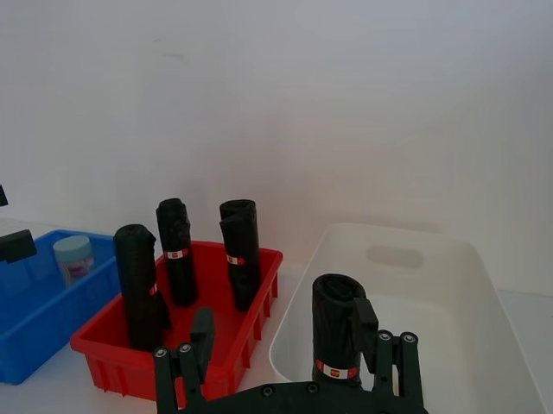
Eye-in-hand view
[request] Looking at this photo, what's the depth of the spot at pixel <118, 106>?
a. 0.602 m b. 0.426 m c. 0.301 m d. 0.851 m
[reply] a. 0.602 m
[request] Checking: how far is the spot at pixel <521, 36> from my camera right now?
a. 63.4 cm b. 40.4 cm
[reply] b. 40.4 cm
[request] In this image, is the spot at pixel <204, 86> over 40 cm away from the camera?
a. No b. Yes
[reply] b. Yes
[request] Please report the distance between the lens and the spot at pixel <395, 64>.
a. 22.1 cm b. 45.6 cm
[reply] b. 45.6 cm
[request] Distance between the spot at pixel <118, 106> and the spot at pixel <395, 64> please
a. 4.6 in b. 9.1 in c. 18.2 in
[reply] c. 18.2 in
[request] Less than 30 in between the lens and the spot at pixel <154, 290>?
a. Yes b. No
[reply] a. Yes
